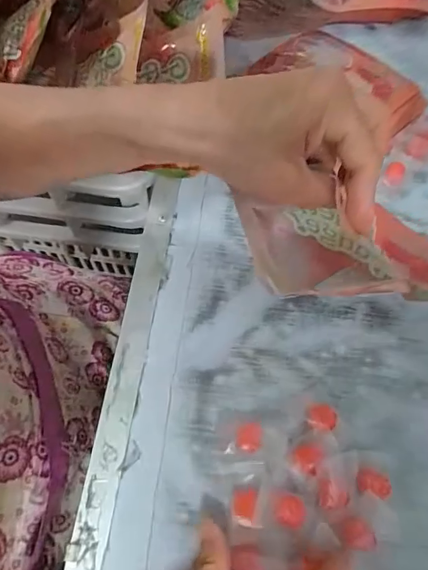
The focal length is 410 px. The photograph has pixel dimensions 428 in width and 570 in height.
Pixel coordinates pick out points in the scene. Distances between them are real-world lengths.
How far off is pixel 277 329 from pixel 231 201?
135 millimetres

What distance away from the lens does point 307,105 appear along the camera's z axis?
194 mm

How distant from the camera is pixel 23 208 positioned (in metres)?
0.48

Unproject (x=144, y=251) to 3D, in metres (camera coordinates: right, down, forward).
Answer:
(-0.063, -0.030, 0.372)

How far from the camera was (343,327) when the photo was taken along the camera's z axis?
0.35 m

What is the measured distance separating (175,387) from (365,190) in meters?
0.20

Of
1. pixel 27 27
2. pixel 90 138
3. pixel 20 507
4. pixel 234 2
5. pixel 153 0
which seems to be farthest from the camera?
pixel 153 0

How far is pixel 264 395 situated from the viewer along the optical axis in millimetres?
329

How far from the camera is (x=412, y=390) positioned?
0.34m

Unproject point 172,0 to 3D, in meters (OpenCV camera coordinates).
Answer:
(-0.048, -0.329, 0.475)

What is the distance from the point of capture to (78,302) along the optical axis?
42.6cm

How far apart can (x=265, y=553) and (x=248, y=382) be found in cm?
11.7

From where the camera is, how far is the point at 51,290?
1.334ft

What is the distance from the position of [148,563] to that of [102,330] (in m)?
0.22

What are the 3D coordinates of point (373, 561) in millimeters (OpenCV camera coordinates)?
(108, 188, 279)

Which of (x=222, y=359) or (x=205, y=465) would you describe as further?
(x=222, y=359)

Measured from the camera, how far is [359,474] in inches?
11.50

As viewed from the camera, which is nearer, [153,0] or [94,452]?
[94,452]

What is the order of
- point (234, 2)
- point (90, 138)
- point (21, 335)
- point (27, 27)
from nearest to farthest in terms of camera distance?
point (90, 138)
point (21, 335)
point (27, 27)
point (234, 2)

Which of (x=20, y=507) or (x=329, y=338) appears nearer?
(x=20, y=507)

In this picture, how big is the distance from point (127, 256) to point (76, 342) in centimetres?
30.8

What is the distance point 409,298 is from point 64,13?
0.49 m

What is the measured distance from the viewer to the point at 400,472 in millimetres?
306
